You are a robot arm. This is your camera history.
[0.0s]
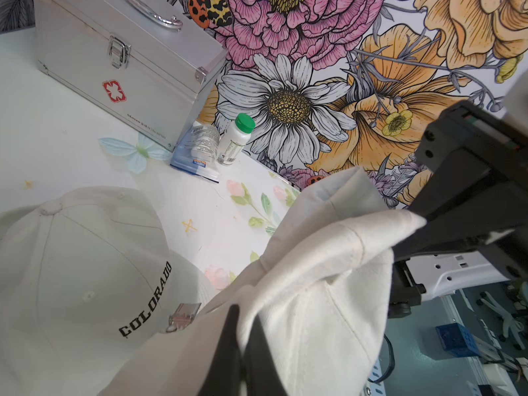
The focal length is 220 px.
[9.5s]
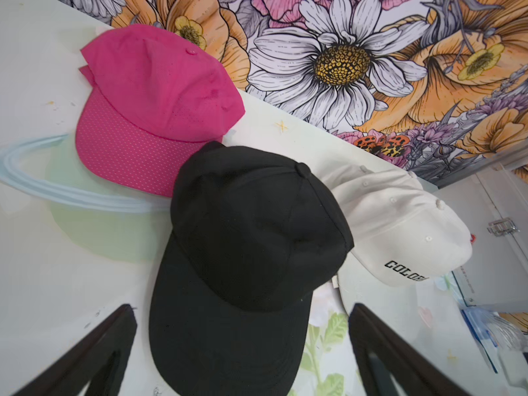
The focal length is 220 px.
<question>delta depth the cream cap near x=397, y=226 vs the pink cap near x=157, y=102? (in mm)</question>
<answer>71 mm.</answer>
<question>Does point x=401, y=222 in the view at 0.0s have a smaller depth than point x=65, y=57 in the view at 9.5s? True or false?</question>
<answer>True.</answer>
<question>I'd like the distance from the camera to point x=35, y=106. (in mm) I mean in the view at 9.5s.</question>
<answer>237 mm.</answer>
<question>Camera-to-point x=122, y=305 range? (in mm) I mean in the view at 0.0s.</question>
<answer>194 mm.</answer>
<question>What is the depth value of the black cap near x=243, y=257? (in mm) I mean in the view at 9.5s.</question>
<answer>186 mm.</answer>
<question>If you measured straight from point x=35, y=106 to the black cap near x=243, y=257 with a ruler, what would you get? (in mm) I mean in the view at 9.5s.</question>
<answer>298 mm.</answer>
